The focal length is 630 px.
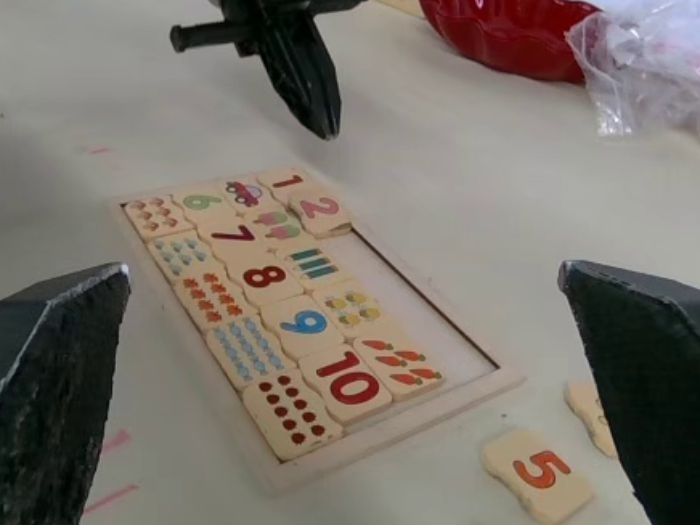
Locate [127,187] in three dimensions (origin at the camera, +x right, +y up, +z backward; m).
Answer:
(-0.131, 0.044, -0.354)

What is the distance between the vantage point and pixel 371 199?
38.6 centimetres

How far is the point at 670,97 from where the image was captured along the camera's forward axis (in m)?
0.542

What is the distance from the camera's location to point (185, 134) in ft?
1.367

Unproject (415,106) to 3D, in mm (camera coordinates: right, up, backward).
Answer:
(52, 128, -518)

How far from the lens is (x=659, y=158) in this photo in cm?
51.4

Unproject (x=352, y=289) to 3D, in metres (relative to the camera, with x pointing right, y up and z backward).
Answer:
(0.000, -0.013, -0.310)

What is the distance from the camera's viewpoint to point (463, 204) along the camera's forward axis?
401 millimetres

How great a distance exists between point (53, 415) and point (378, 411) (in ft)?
0.632

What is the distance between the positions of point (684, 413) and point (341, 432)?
175 millimetres

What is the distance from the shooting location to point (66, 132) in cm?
39.4

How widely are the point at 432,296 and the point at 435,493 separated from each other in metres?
0.111

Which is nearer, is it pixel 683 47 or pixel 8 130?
pixel 8 130

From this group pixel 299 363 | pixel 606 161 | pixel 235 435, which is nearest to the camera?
pixel 235 435

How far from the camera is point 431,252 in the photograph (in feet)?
1.155

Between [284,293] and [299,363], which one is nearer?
[299,363]

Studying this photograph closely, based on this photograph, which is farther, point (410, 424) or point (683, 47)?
point (683, 47)

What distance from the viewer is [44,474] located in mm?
67

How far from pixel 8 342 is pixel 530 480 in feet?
0.712

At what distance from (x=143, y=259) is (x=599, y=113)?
1.393 ft

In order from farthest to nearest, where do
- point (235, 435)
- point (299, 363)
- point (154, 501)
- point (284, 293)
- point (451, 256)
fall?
point (451, 256) > point (284, 293) > point (299, 363) > point (235, 435) > point (154, 501)

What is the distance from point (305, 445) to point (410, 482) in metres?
0.040

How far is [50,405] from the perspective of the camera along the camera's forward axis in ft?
0.226
